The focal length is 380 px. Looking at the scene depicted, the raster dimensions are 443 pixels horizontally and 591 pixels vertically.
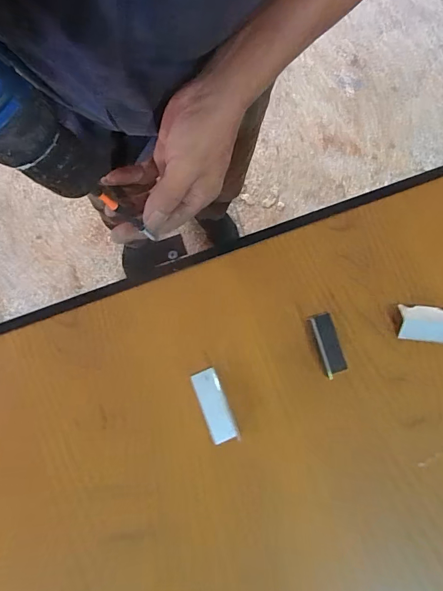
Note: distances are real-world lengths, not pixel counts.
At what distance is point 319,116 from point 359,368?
1283 mm

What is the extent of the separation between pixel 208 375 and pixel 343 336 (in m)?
0.12

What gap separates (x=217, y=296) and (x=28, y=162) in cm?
17.7

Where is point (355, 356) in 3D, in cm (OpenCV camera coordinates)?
(10.8, 4.5, 32.1)

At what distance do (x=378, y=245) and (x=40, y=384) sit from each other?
1.005 feet

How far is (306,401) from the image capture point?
0.32 metres

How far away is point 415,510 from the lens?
12.35 inches

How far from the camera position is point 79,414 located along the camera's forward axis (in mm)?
326

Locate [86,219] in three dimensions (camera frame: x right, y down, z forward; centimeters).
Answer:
(-47.9, -28.3, 133.7)

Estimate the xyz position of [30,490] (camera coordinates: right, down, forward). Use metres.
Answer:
(-0.147, 0.144, 0.326)

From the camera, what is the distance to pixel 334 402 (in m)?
0.32

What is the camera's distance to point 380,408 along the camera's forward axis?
319mm

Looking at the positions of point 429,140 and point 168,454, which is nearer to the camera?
point 168,454

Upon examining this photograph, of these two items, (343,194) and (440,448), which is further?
(343,194)

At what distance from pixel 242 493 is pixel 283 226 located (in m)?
0.21

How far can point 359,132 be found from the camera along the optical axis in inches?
52.72

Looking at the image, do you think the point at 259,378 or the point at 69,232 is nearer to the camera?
the point at 259,378

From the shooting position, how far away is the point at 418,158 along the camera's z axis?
4.349 feet

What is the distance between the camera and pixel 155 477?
322mm

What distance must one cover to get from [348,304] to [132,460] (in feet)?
0.69

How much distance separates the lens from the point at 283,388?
1.062 ft
